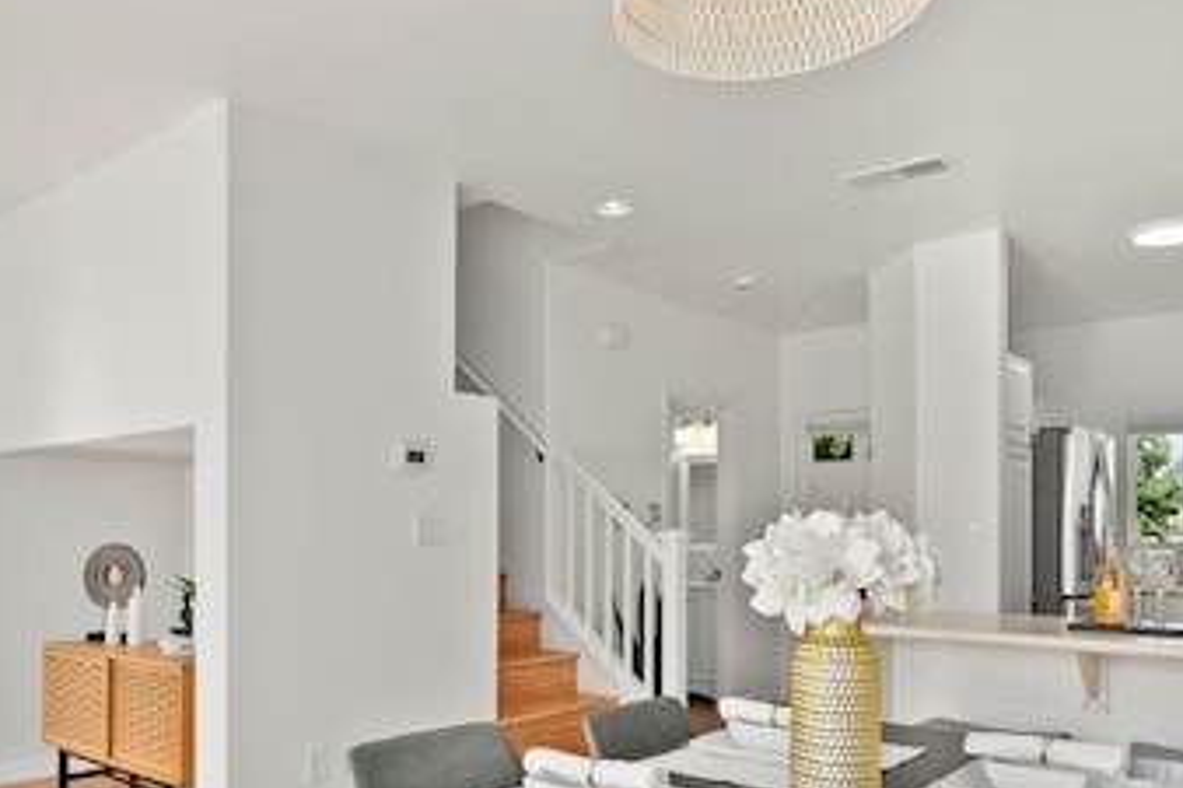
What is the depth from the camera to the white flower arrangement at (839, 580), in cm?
168.7
